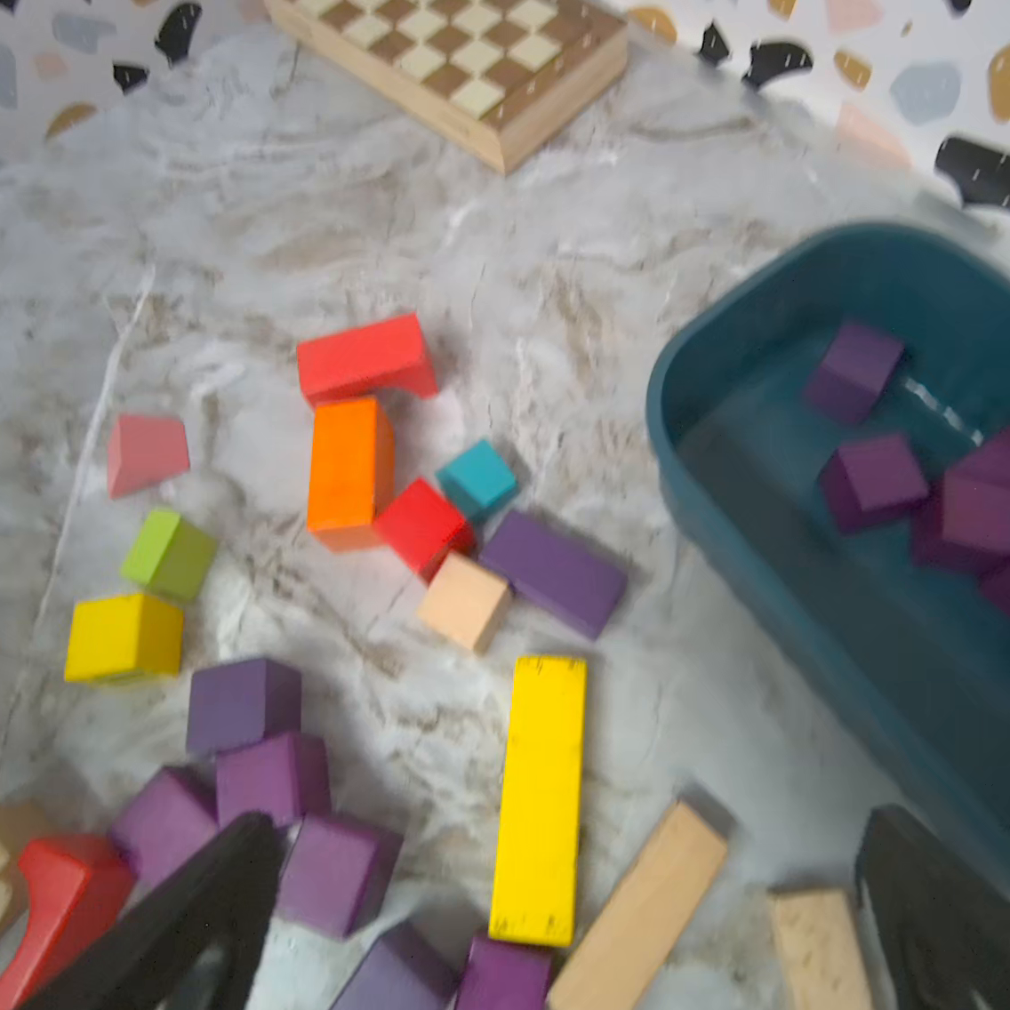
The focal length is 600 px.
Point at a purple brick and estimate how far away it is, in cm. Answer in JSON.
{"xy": [546, 564], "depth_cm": 26.0}
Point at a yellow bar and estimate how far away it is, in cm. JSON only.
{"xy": [546, 723], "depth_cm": 23.3}
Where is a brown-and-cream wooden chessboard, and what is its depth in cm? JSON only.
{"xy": [492, 52], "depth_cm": 37.3}
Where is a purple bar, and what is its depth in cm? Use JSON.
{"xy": [510, 975], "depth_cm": 20.1}
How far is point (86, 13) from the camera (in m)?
0.440
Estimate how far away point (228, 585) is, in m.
0.276
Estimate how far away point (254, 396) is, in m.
0.316
